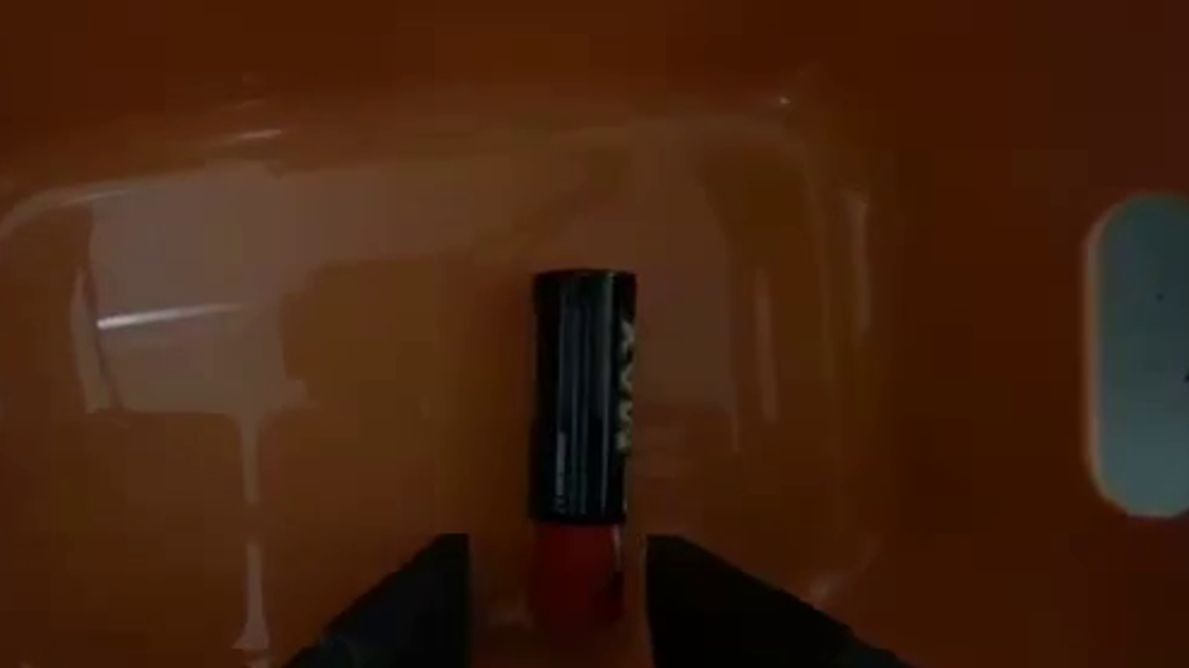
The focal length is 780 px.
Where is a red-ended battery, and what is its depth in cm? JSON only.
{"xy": [582, 296], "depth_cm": 10.6}
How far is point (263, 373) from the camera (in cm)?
10.9
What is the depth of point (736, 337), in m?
0.114
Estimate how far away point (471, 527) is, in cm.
11.5
